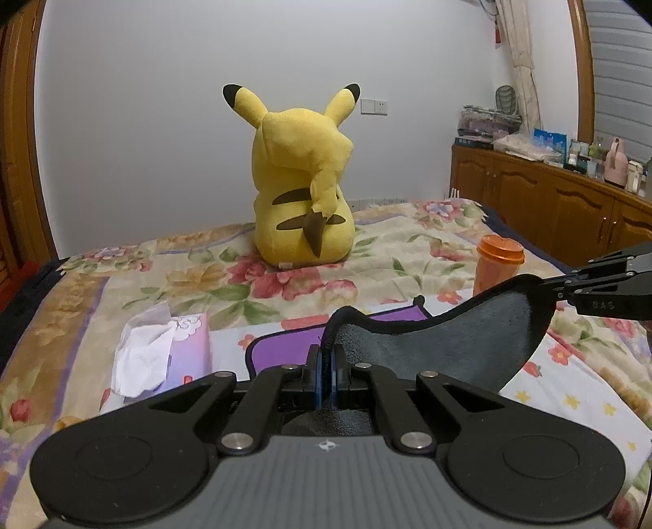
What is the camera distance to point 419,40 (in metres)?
1.362

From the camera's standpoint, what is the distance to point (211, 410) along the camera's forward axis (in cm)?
7.2

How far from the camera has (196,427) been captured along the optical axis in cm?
6.3

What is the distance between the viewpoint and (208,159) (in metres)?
1.385

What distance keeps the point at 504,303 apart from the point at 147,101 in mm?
1684

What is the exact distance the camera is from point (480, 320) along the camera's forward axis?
22.8 centimetres

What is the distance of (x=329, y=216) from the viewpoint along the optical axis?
61.9 centimetres

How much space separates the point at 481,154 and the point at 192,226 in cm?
172.3

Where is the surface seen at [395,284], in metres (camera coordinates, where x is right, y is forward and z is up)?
(0.132, 0.612, -0.006)

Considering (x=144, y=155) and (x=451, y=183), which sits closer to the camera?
(x=144, y=155)

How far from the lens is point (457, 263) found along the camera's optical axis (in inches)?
27.81

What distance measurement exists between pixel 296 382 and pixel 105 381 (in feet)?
1.347

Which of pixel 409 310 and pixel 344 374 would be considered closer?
pixel 344 374

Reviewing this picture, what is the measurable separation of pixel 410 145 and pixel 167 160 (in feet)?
4.626

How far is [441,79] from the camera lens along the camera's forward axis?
1.519 metres

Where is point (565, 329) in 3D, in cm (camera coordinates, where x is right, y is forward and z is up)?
(45.6, 45.1, -9.4)
